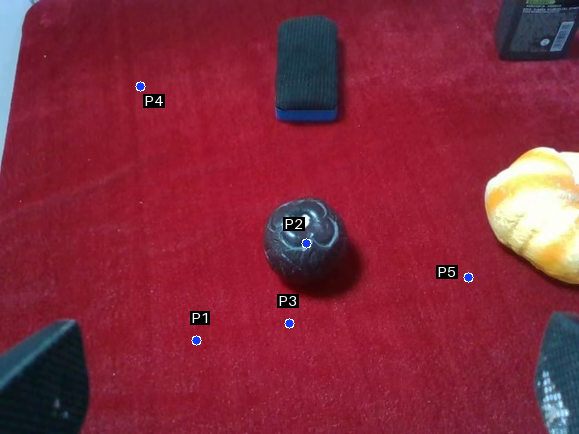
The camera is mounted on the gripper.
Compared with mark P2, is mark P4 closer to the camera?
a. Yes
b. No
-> b. No
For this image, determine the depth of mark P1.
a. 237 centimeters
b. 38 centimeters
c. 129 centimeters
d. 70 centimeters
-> b. 38 centimeters
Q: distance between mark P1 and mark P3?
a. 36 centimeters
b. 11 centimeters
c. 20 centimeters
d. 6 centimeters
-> d. 6 centimeters
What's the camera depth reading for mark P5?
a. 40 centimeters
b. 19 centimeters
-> a. 40 centimeters
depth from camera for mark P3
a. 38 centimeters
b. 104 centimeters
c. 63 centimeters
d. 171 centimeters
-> a. 38 centimeters
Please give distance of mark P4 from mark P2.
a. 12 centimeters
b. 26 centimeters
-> b. 26 centimeters
